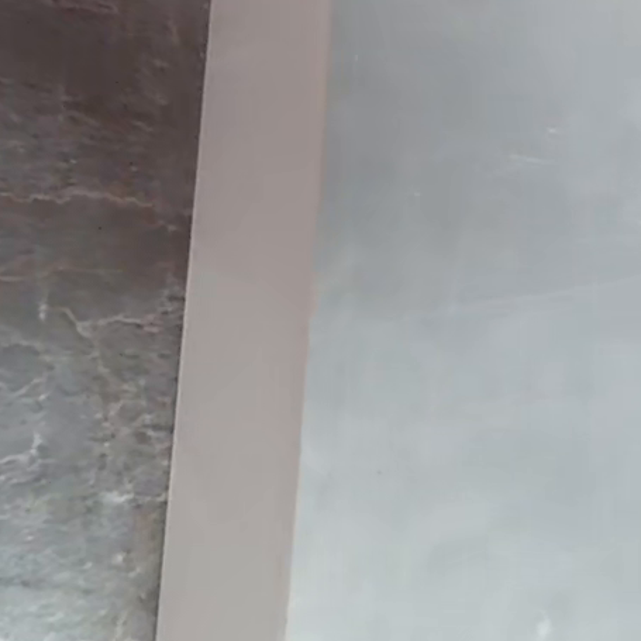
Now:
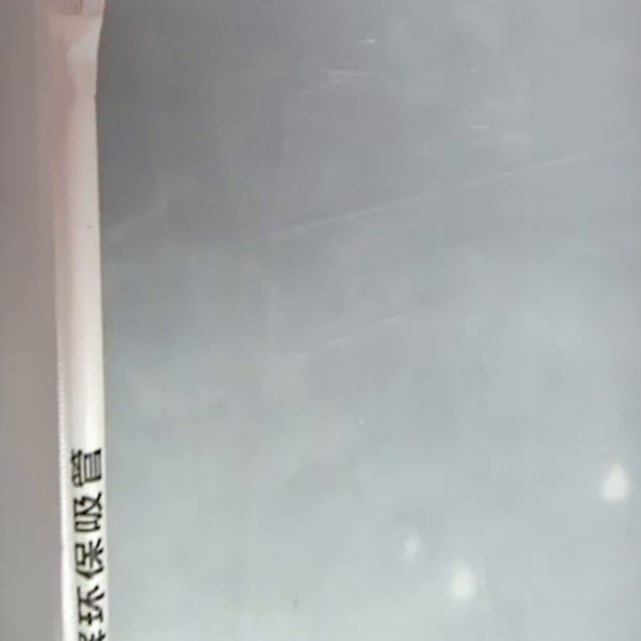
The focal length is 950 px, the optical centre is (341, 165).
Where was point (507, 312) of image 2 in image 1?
out of view
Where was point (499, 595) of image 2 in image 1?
out of view
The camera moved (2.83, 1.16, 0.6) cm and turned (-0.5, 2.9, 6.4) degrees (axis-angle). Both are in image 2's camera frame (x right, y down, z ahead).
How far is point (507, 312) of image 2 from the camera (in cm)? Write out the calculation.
In image 1: out of view, so can't triangulate
Estimated depth: about 22.3 cm
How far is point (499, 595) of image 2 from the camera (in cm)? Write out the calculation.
In image 1: out of view, so can't triangulate
Estimated depth: about 21.8 cm
